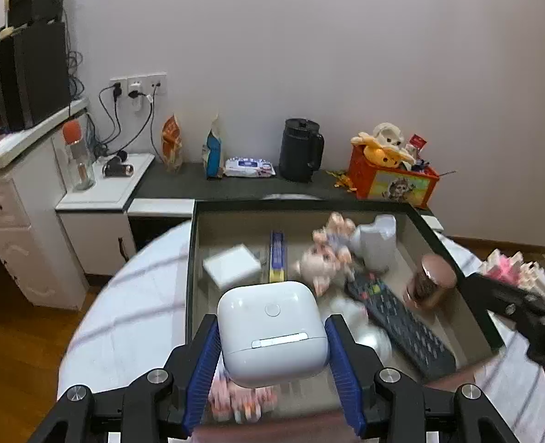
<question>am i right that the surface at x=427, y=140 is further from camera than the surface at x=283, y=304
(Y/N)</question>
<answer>Y</answer>
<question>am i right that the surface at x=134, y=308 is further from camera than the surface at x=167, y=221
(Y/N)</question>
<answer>N</answer>
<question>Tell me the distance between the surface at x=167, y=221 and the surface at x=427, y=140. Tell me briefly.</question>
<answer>The real-world distance between the surface at x=167, y=221 and the surface at x=427, y=140 is approximately 115.4 cm.</answer>
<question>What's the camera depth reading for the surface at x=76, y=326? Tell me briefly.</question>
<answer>The distance between the lens and the surface at x=76, y=326 is 89.8 cm.</answer>
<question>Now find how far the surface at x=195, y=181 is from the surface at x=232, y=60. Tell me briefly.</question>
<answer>The surface at x=232, y=60 and the surface at x=195, y=181 are 48.0 cm apart.</answer>
